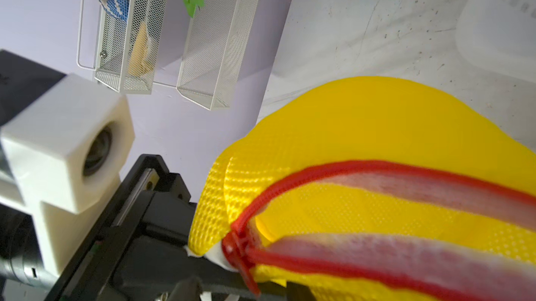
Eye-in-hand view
Would you be wrong to say the white perforated basket at (x=532, y=23) is in neither the centre nor the left of the picture?
No
Which side of centre would the white perforated basket at (x=532, y=23) appear on in a copy of this photo wrongly mirrored left-to-right twice, left or right?
Right
